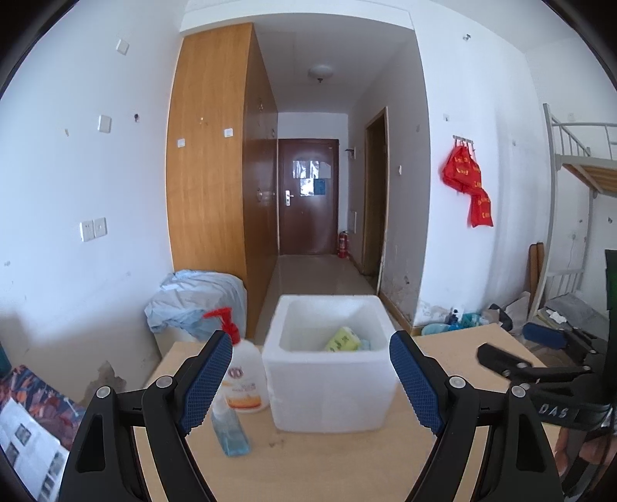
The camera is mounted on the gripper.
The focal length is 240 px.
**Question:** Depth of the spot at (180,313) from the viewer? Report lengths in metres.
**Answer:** Roughly 1.149 m

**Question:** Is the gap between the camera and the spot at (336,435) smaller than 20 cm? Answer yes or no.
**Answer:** No

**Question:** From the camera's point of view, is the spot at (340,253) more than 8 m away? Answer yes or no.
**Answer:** No

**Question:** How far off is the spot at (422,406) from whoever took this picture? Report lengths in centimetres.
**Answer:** Roughly 7.3 cm

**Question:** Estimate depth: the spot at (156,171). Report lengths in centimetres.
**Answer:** Roughly 123.6 cm

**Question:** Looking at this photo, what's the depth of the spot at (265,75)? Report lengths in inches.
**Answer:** Roughly 72.7 in

